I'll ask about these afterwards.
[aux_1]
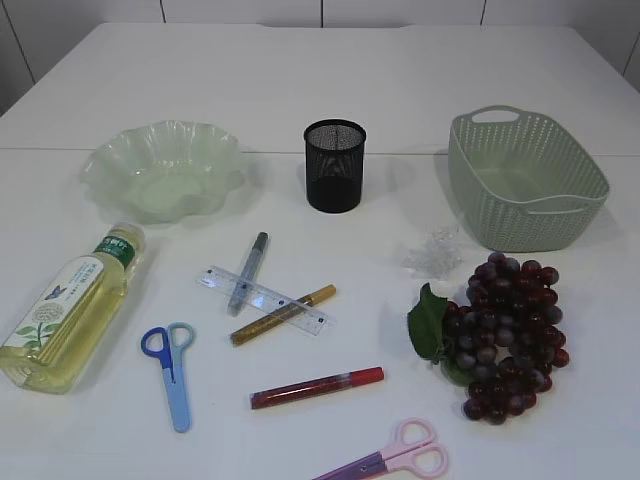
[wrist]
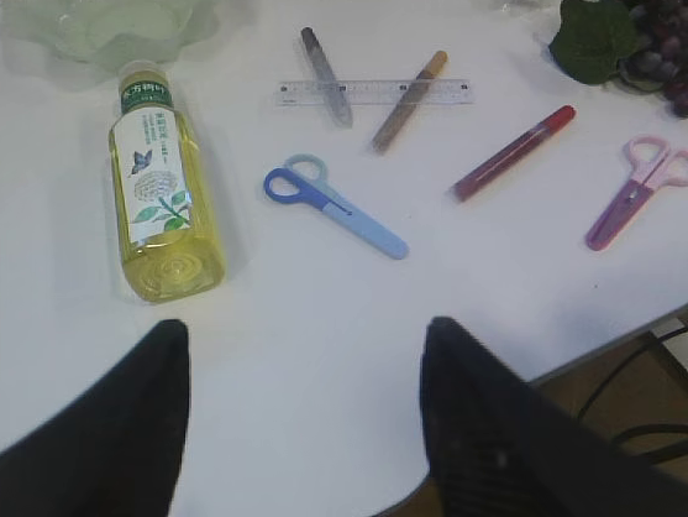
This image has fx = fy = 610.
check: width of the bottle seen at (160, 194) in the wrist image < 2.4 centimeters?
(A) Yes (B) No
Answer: B
